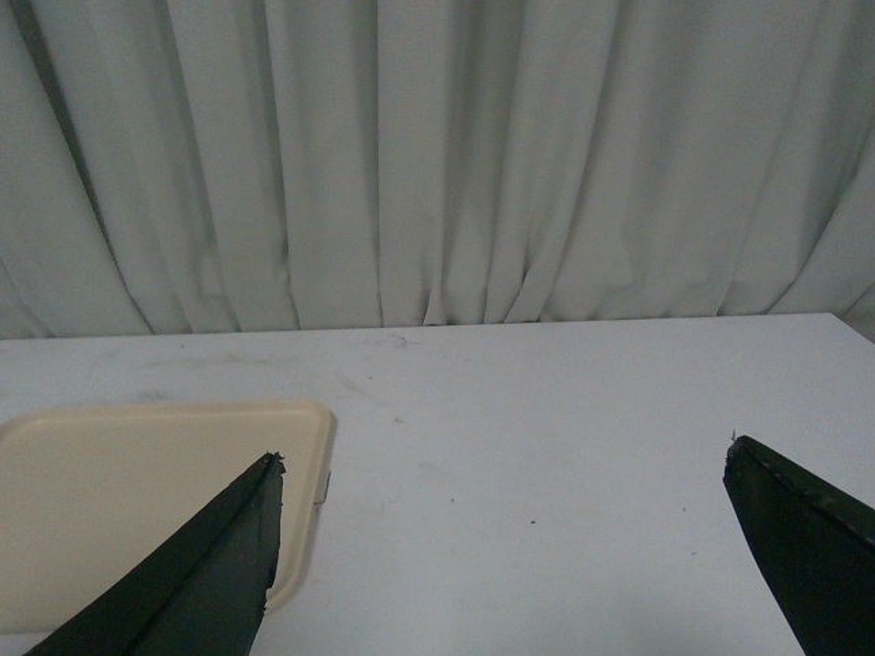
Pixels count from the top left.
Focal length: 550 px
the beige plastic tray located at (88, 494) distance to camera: 44.1 cm
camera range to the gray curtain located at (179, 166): 52.6 cm
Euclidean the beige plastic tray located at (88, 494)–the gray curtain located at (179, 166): 30.9 cm
